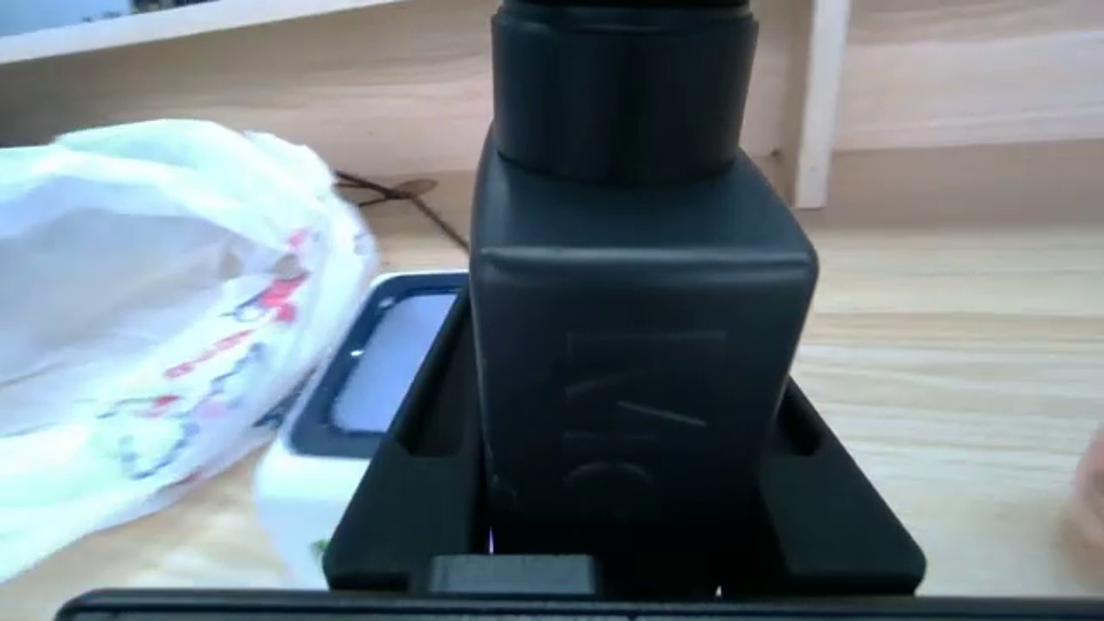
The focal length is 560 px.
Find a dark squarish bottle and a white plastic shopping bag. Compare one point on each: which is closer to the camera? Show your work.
Dark squarish bottle: at (646, 257), depth ≈ 5.7 cm
White plastic shopping bag: at (190, 250), depth ≈ 42.9 cm
Depths: 5.7 < 42.9
Closer: dark squarish bottle
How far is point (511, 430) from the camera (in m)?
0.068
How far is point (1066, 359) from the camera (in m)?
0.236
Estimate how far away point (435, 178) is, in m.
0.537
